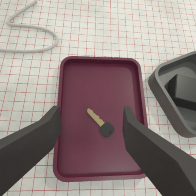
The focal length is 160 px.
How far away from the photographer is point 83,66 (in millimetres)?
270

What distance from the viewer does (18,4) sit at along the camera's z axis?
309mm

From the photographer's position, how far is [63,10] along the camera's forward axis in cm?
31.2

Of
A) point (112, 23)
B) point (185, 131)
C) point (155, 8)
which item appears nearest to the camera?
point (185, 131)

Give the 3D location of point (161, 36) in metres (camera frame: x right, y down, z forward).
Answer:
(0.124, -0.121, 0.308)

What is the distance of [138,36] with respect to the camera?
30.3 cm

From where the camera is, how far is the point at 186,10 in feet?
1.106

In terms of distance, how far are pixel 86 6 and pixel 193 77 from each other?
9.61 inches

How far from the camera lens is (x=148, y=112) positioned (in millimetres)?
253

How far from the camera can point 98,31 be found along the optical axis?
0.987 ft

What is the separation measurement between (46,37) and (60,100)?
0.423ft

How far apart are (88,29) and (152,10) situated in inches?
5.68

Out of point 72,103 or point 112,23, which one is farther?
point 112,23

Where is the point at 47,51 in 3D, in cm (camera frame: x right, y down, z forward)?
(-8.7, -7.9, 27.8)

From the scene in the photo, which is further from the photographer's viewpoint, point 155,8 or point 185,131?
point 155,8

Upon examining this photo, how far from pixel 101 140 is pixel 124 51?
6.41 inches

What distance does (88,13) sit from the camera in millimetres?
314
